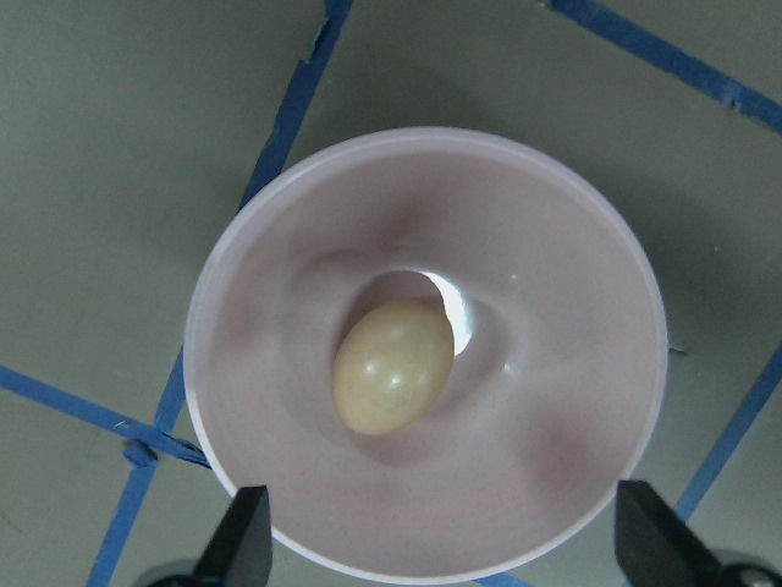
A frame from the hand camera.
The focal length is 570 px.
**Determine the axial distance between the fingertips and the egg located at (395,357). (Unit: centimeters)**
That'd be 5.0 centimeters.

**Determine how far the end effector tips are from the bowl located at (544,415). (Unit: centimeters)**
approx 8.0 centimeters

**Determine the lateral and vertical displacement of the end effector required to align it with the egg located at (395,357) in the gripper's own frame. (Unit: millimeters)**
Move the gripper 12 millimeters left and 30 millimeters up.

